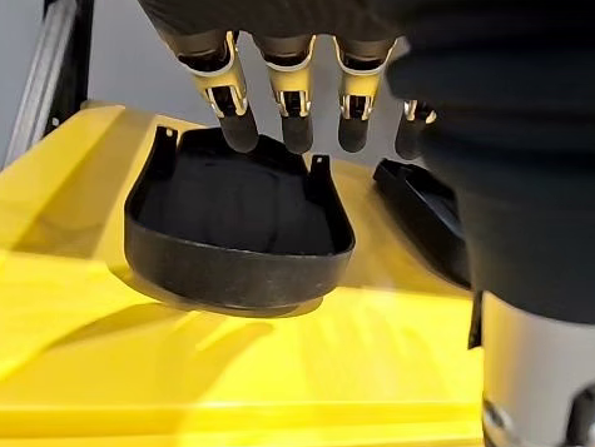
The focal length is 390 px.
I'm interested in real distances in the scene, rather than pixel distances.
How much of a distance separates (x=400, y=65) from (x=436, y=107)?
1.0 cm

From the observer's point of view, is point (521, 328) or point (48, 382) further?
point (48, 382)

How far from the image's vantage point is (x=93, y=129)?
0.415 meters

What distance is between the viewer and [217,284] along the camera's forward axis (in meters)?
0.204

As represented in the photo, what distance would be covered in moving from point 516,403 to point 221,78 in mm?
131

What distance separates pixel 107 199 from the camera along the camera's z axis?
0.288 m

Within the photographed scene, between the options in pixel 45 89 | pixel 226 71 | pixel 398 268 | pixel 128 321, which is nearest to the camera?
pixel 226 71

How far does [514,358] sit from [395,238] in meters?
0.317

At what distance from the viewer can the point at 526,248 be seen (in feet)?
0.185

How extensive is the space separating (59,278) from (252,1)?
0.596ft

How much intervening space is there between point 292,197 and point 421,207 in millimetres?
126

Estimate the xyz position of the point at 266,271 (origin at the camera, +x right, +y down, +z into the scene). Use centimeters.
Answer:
(-1.6, 2.5, 20.2)

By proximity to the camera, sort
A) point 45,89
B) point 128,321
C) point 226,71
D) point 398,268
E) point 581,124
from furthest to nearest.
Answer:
point 45,89, point 398,268, point 128,321, point 226,71, point 581,124

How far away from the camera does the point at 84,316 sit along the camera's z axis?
7.43 inches

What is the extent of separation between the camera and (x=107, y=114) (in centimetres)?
48.7

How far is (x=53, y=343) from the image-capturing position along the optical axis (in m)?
0.172

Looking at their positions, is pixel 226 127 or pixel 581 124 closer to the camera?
pixel 581 124

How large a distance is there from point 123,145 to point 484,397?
387mm

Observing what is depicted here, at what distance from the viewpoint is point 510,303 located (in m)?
0.063

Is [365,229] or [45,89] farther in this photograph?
[45,89]

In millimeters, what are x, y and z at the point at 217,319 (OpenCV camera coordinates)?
(-42, 51, 208)

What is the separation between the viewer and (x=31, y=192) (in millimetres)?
270

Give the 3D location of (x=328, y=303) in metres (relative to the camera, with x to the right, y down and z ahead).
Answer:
(0.020, 0.052, 0.249)
